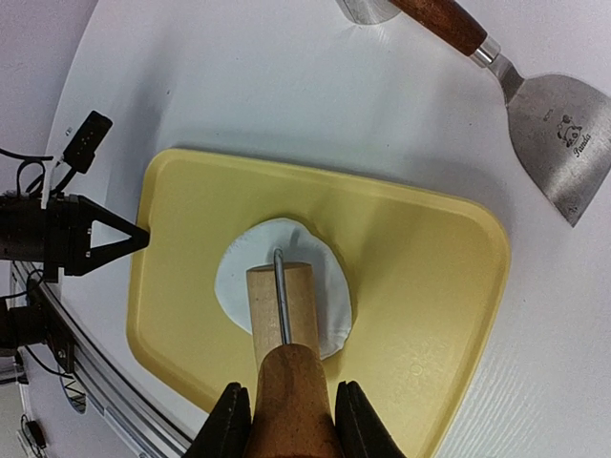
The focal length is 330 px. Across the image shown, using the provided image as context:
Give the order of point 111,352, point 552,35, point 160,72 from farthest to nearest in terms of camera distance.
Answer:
point 111,352
point 160,72
point 552,35

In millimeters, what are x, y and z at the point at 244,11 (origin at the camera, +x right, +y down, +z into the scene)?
(-48, -196, 249)

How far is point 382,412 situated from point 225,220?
181mm

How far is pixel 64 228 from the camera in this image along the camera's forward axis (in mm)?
230

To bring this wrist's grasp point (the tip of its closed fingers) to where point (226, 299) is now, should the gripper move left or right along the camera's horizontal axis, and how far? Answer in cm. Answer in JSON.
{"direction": "left", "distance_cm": 5.5}

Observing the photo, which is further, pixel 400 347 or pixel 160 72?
pixel 160 72

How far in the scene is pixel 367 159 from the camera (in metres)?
0.202

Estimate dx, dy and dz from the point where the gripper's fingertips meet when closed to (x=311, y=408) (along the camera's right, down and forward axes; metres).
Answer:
(0.001, -0.003, -0.014)

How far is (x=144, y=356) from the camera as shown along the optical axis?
0.979 ft

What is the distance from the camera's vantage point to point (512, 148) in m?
0.162

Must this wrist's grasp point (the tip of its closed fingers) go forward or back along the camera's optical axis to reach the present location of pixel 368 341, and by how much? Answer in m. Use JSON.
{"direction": "forward", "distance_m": 0.106}

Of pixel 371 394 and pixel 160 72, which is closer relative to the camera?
pixel 371 394

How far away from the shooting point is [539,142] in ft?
0.503

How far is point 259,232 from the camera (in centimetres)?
22.5

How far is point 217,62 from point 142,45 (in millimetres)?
138

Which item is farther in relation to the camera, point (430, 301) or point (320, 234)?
point (320, 234)

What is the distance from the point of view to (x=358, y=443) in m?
0.064

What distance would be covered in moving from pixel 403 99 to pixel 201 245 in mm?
188

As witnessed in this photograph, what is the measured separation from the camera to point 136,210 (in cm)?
30.2

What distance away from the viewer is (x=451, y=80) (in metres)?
0.177

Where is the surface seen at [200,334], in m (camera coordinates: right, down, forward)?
(-0.083, 0.090, 0.262)

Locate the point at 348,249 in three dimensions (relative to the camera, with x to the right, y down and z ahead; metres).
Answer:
(0.032, 0.013, 0.207)

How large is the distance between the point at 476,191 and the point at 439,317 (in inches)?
3.07

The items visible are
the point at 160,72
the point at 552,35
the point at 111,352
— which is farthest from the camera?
the point at 111,352

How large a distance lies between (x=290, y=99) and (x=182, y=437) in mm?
332

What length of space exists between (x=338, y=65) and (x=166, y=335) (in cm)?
27.4

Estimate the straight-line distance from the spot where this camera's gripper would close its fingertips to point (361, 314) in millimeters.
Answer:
115
